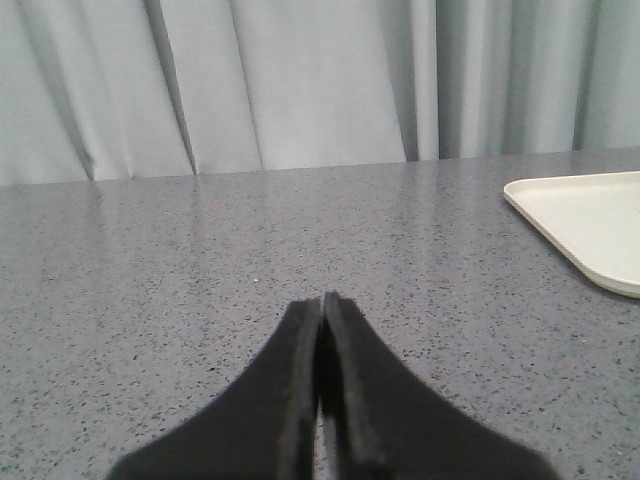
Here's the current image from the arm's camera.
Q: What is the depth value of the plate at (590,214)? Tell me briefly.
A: The estimated depth of the plate at (590,214) from the camera is 41.8 cm.
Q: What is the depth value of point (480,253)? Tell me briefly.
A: The estimated depth of point (480,253) from the camera is 36.9 cm.
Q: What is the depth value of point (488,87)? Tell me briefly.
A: The estimated depth of point (488,87) from the camera is 63.0 cm.
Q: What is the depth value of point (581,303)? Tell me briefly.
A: The estimated depth of point (581,303) from the camera is 29.7 cm.
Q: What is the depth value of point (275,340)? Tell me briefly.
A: The estimated depth of point (275,340) from the camera is 9.6 cm.
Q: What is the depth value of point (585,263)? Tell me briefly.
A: The estimated depth of point (585,263) from the camera is 31.4 cm.
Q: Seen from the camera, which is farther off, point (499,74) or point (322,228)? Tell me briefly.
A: Comparing point (499,74) with point (322,228), the object at greater depth is point (499,74).
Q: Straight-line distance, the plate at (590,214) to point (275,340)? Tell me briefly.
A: A string stretched from the plate at (590,214) to point (275,340) would measure 40.1 cm.
